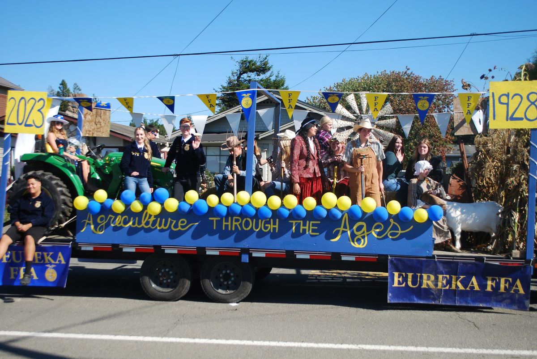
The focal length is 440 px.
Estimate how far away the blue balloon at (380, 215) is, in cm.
563.7
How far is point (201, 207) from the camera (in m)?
5.953
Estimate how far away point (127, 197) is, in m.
6.098
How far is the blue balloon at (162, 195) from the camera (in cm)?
607.4
